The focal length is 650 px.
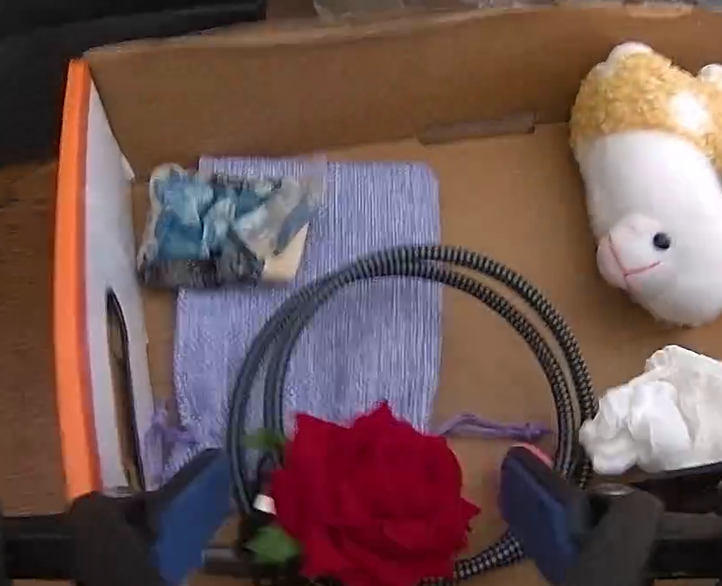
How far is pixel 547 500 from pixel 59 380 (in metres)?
0.114

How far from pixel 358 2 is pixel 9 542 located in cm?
29.4

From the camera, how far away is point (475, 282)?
223 millimetres

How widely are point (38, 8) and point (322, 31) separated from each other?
0.367 feet

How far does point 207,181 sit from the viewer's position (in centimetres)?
23.2

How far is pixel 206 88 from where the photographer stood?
0.232m

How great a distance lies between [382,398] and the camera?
216 mm

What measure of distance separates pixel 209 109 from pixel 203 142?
17mm

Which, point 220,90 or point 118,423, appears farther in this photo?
point 220,90

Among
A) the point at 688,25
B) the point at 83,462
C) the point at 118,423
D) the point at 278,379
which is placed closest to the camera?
the point at 83,462

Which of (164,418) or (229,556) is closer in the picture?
(229,556)

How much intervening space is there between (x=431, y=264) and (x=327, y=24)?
0.097 metres

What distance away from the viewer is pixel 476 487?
8.15 inches

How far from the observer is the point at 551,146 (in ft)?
0.945

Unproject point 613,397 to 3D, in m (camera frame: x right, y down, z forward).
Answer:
(0.081, 0.033, 0.197)

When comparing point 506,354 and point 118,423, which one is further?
point 506,354

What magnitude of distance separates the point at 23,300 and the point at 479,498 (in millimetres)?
188

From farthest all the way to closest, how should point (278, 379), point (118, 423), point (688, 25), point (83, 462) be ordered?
point (688, 25) > point (278, 379) > point (118, 423) > point (83, 462)

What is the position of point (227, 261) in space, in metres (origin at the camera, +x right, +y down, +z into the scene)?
(-0.046, -0.011, 0.225)

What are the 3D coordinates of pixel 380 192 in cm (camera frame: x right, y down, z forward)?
(0.8, -4.0, 26.0)

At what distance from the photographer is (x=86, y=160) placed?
190mm

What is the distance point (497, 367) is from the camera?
23.0 cm

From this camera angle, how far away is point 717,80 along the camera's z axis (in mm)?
249
